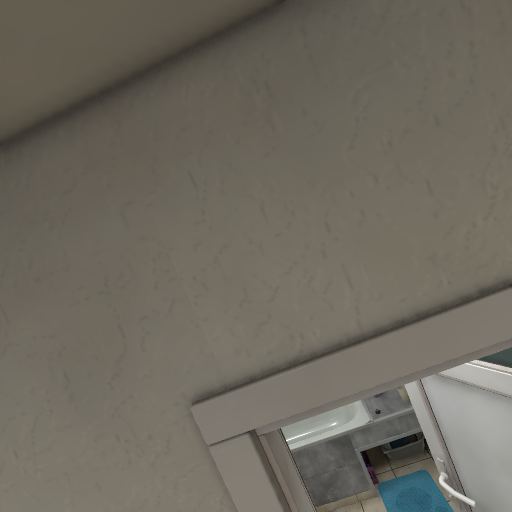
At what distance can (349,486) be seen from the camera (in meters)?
2.12

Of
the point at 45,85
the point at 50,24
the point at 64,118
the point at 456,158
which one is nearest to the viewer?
the point at 50,24

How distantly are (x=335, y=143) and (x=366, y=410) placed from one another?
244.7cm

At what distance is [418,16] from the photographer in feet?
0.97

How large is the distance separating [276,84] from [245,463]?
1.560 feet

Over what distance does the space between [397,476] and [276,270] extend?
2815 mm

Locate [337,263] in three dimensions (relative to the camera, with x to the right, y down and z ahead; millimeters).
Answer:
(100, 9, 330)

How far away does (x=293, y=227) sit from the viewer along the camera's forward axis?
328 millimetres

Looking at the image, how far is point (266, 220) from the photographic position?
32.9cm

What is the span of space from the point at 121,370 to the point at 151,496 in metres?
0.19

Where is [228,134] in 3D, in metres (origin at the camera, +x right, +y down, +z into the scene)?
(-0.033, -0.146, 0.321)

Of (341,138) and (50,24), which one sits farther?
(341,138)

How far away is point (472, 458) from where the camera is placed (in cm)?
104.5

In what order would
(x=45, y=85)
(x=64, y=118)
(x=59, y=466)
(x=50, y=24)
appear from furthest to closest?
(x=59, y=466)
(x=64, y=118)
(x=45, y=85)
(x=50, y=24)

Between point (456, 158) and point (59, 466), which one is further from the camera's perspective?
point (59, 466)

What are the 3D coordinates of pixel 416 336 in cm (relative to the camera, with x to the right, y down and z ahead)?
(19.3, 9.7, 32.2)

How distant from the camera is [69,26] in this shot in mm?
232

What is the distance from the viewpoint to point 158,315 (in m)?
0.35

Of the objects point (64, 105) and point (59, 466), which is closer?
point (64, 105)

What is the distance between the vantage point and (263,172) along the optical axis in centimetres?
32.3

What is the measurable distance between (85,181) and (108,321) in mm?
182

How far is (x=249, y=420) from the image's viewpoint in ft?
1.13

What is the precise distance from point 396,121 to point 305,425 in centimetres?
303.4
